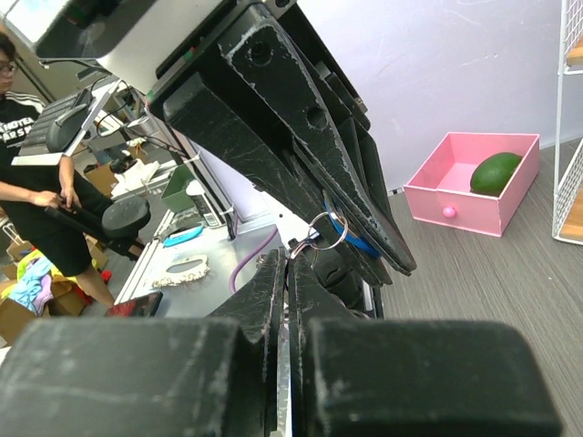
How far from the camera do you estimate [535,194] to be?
0.56 metres

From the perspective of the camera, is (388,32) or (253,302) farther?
(388,32)

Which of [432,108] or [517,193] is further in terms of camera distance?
[432,108]

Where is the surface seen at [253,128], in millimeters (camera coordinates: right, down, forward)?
(-16, -35, 141)

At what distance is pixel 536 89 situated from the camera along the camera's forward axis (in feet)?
2.07

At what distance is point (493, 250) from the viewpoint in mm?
516

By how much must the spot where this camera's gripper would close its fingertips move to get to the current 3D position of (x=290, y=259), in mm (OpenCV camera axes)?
(2, -3, -16)

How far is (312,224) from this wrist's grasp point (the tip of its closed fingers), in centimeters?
2.2

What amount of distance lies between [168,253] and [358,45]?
0.64 metres

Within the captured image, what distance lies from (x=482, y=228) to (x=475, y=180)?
81mm

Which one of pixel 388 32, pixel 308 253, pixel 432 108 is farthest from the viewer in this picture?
pixel 432 108

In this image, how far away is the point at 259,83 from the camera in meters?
0.13

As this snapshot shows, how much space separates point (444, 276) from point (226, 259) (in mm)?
444

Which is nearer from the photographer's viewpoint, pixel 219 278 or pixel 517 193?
pixel 517 193

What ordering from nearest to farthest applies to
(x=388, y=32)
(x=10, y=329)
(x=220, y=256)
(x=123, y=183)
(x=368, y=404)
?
1. (x=368, y=404)
2. (x=388, y=32)
3. (x=220, y=256)
4. (x=123, y=183)
5. (x=10, y=329)

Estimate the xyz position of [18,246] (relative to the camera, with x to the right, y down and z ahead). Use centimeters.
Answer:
(-229.6, 23.6, 295.4)

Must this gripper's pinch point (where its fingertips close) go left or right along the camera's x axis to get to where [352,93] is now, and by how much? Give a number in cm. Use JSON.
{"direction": "right", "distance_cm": 3.5}

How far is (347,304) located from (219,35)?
0.45m

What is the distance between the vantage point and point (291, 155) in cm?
15.3

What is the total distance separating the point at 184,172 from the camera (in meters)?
1.16

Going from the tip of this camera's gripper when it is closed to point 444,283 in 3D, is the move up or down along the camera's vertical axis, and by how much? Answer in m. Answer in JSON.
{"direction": "down", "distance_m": 0.076}

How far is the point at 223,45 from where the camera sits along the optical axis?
0.12 m

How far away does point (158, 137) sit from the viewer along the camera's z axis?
722mm

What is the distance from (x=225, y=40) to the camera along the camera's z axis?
12.4 centimetres

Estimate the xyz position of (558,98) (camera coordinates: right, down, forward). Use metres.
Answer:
(0.280, -0.126, 0.372)

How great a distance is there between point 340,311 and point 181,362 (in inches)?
2.26

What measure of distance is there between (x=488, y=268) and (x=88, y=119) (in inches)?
26.30
